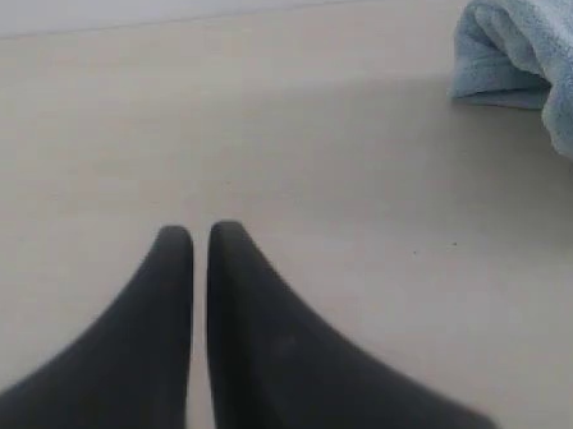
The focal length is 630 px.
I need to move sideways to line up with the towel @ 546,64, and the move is 20.1 cm to the right.
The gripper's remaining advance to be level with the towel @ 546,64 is 26.0 cm.
